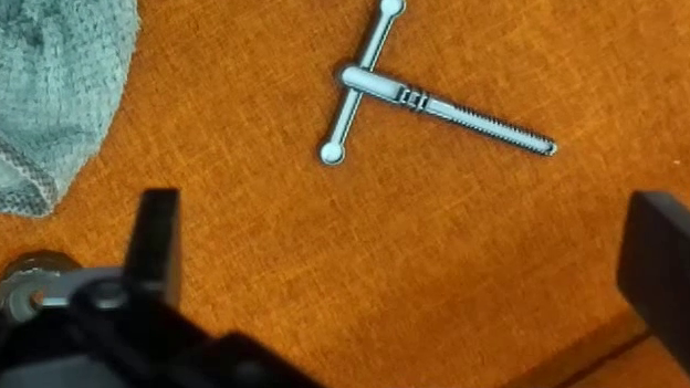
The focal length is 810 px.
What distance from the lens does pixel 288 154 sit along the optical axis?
0.526 meters

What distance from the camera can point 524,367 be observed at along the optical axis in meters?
0.589

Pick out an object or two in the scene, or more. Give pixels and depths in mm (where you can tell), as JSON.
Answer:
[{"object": "grey cloth", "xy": [34, 41], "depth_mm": 459}, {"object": "black ring", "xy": [25, 282]}]

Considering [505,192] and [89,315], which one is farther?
[505,192]

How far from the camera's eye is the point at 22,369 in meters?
0.107

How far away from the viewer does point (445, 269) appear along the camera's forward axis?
56.2 cm

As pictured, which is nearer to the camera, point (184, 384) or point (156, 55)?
point (184, 384)

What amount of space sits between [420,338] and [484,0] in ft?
0.755

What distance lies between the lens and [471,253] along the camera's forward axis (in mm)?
563

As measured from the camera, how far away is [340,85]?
522 millimetres

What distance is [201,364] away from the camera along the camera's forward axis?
9.4 cm

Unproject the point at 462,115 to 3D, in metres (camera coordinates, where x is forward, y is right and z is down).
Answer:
(0.530, 0.075, -0.051)

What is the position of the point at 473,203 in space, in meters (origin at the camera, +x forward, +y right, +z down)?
(0.556, 0.085, 0.006)

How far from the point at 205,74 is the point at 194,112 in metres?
0.025

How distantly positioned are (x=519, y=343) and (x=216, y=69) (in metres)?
0.280

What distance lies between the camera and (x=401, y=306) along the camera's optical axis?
0.562 metres

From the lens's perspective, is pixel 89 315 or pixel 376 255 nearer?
pixel 89 315

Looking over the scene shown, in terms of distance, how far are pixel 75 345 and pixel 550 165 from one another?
1.587 feet
